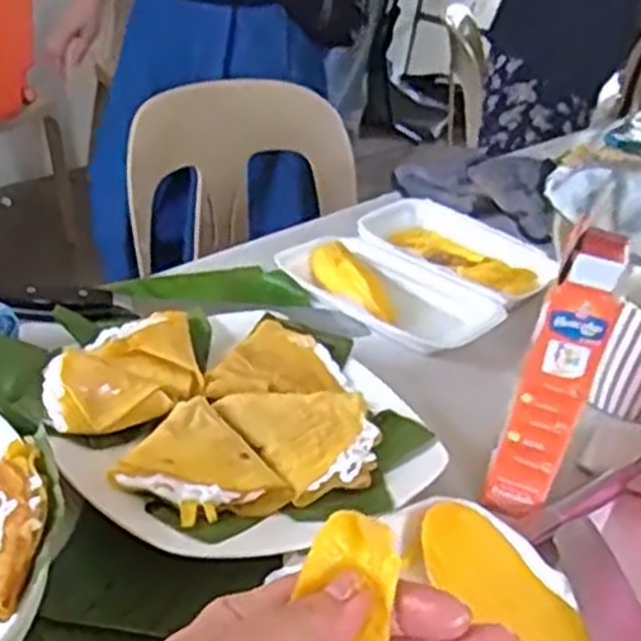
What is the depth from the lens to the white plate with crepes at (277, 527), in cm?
57.0
